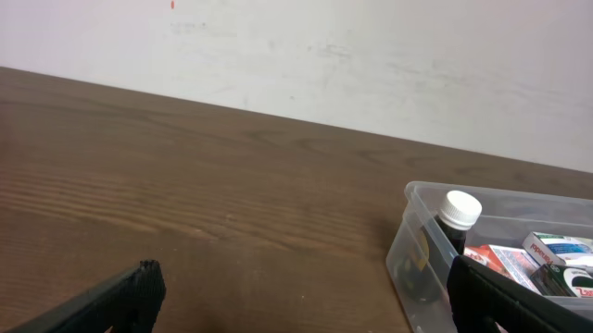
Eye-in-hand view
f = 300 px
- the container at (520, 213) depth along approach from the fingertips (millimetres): 211
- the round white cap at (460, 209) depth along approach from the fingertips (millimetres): 138
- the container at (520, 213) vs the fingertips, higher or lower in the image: higher
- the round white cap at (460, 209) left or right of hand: right
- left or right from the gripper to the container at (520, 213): right
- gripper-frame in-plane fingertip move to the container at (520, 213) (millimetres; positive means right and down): [252, 124]
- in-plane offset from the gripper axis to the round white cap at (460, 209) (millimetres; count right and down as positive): [135, 69]
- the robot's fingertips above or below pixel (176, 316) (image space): above
